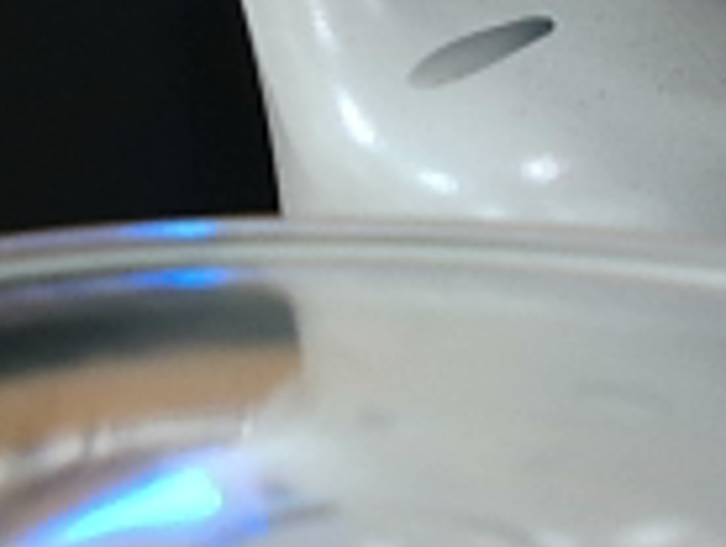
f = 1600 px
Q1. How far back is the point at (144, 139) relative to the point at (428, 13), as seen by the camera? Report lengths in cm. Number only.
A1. 30.0

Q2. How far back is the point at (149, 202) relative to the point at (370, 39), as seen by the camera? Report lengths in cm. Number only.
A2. 30.7

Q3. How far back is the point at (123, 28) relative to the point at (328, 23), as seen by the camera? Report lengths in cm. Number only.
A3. 28.0

